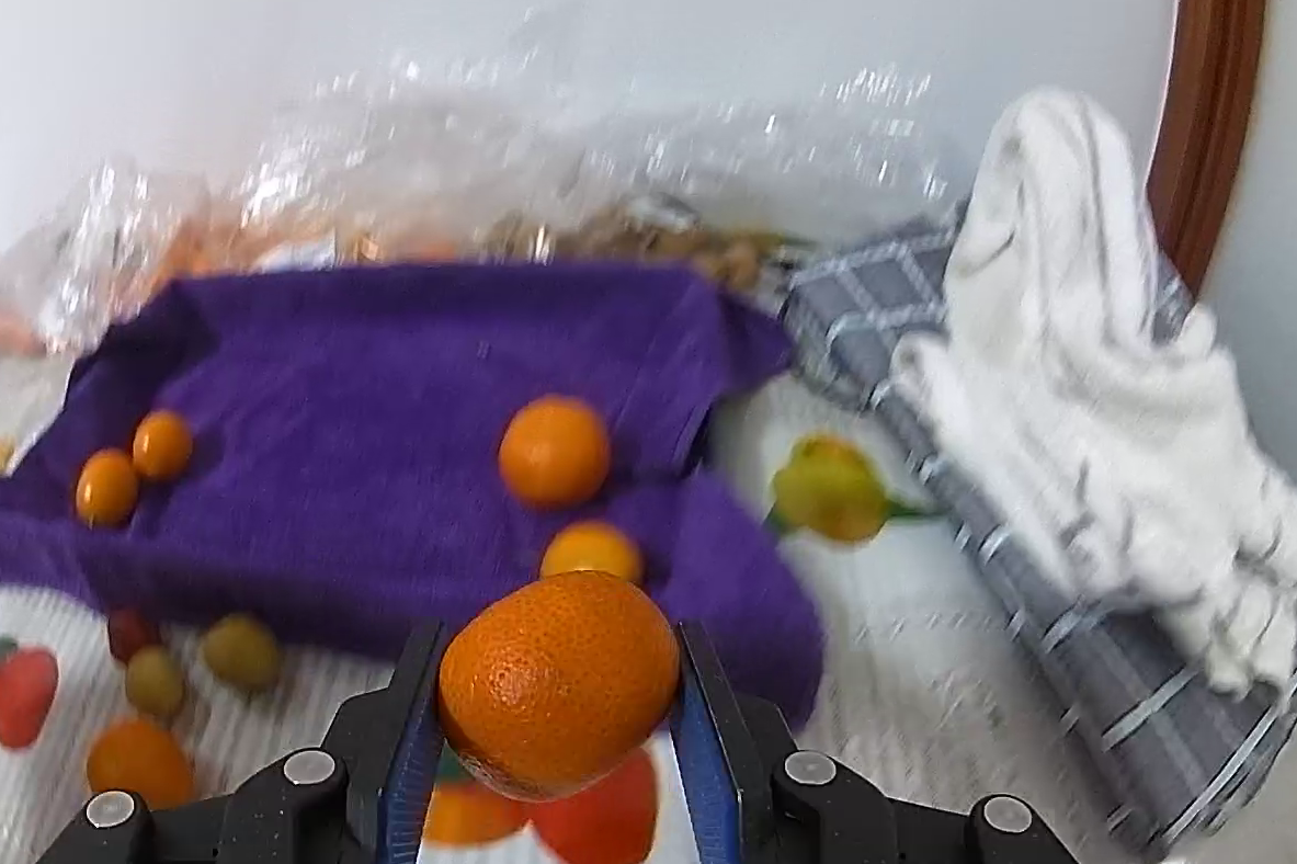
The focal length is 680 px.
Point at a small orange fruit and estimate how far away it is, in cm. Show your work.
Pixel: (555, 456)
Edge pixels: (554, 395), (554, 507)
Apparent size = 507 − 395 = 112 px
Physical size ≈ 4.2 cm
Depth = focal length × physical size ÷ apparent size = 680 × 4.2 ÷ 112 = 25.5 cm
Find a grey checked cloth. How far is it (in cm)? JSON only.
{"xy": [1108, 663], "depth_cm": 16.7}
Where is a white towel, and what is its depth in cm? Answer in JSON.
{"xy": [1115, 451], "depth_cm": 18.4}
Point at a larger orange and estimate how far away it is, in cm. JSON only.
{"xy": [560, 679], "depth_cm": 9.2}
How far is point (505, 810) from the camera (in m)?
0.188
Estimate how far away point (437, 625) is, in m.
0.109
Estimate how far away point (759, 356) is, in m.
0.324
